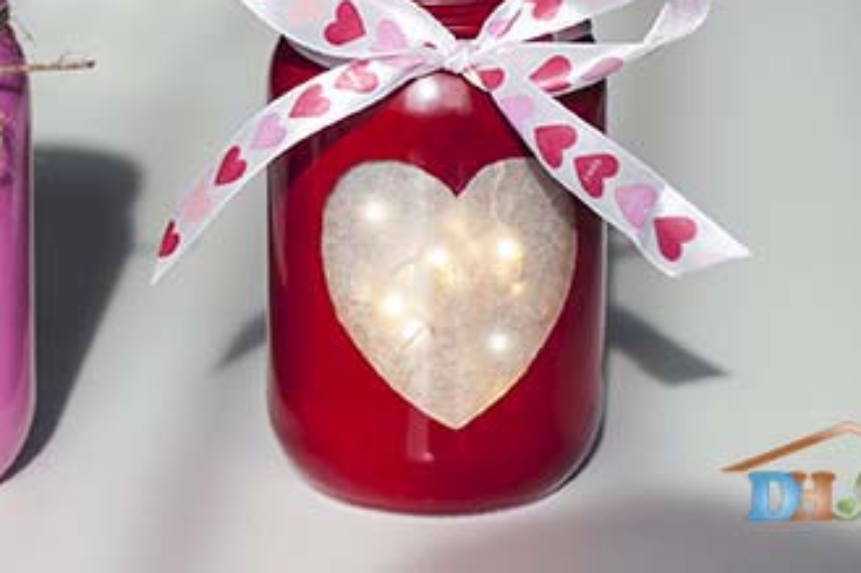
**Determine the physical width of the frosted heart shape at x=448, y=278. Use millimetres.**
It measures about 56 mm.

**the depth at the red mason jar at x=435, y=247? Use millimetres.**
893 mm from the camera.

